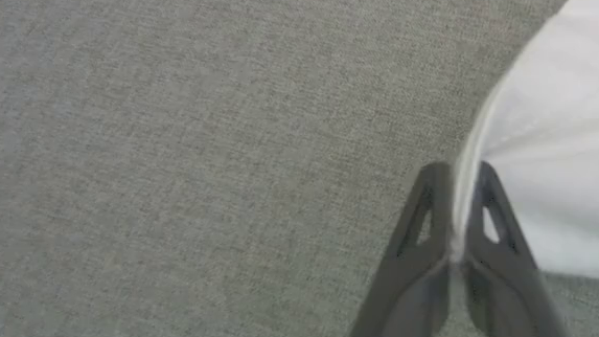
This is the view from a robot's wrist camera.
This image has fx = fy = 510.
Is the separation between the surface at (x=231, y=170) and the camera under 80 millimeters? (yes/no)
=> no
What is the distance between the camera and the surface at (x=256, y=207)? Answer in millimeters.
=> ~163 millimeters
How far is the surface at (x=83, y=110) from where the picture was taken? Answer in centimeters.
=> ~18.9 centimeters
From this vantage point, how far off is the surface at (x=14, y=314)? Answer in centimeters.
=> ~17.0 centimeters
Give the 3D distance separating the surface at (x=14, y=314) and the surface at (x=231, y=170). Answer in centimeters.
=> ~7.1 centimeters
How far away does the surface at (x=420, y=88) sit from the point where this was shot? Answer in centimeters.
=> ~16.2 centimeters
